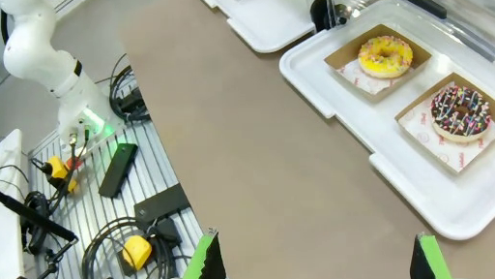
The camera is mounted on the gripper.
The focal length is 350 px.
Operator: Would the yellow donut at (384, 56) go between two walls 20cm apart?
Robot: Yes.
